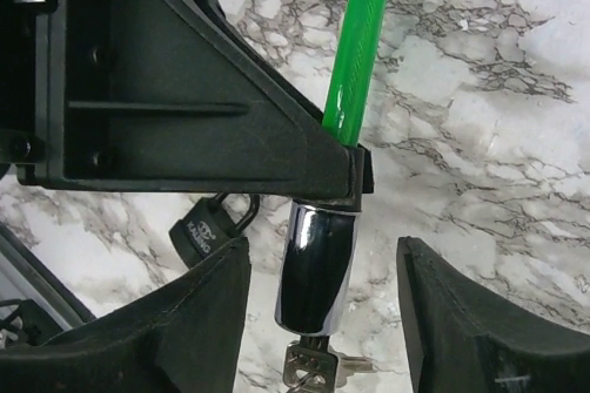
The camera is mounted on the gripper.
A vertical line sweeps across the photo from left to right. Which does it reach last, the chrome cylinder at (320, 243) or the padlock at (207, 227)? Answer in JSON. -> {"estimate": "the chrome cylinder"}
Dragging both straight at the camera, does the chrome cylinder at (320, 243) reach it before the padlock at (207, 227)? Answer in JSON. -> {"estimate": "yes"}
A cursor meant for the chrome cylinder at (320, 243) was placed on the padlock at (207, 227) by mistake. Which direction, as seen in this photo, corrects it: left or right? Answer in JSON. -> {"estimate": "right"}
